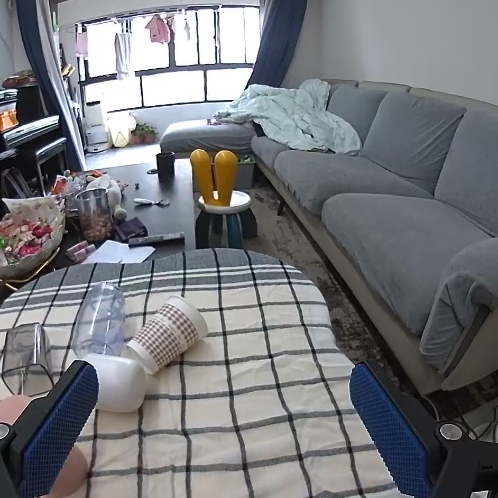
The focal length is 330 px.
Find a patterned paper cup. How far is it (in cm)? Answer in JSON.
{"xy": [176, 325], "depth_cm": 39.6}
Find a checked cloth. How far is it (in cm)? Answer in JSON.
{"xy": [246, 478], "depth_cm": 27.9}
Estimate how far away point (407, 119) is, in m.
1.417
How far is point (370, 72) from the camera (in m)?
2.032
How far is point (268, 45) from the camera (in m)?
2.693
